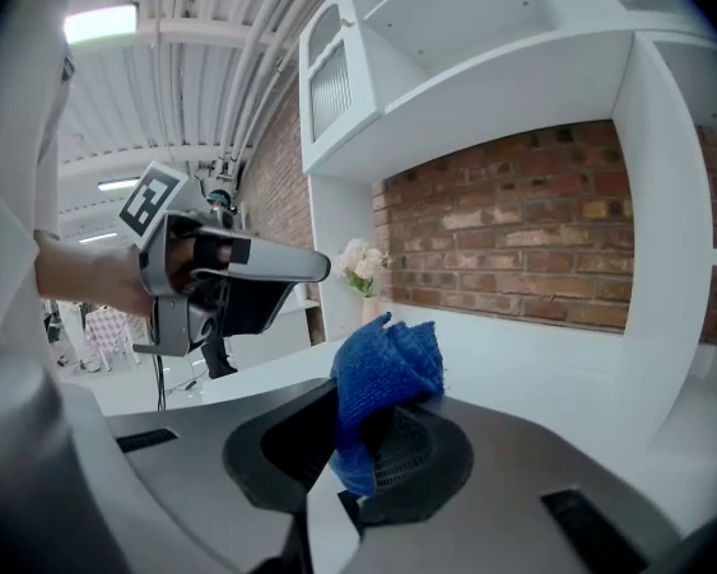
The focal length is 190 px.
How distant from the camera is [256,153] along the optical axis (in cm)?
203.7

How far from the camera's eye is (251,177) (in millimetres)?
2316

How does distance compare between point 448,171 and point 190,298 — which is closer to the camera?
point 190,298

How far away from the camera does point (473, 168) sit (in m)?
0.448

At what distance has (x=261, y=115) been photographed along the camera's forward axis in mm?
1521

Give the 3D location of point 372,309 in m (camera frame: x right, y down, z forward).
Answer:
(0.043, 0.069, 0.582)

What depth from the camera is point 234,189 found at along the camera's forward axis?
10.336ft

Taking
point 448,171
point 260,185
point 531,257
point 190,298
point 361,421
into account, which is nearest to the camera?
point 361,421

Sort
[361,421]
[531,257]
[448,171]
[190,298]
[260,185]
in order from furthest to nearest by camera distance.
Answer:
1. [260,185]
2. [448,171]
3. [531,257]
4. [190,298]
5. [361,421]

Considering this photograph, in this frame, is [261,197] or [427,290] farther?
[261,197]

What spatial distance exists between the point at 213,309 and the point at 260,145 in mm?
2675

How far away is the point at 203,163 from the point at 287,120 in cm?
278.2

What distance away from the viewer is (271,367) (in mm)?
461

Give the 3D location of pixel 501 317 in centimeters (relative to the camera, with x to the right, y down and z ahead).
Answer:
(39.8, 8.5, 47.0)

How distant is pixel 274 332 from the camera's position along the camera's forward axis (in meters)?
1.057

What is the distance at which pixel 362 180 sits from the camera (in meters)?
0.607

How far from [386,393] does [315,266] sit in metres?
0.110

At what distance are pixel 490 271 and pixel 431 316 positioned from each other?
212mm

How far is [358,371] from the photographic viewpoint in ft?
0.275

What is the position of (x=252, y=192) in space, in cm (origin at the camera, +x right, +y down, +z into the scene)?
(-146.2, -131.3, 233.0)

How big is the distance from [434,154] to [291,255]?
510 mm

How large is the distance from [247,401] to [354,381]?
0.047 m

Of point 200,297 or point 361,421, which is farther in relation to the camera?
point 200,297
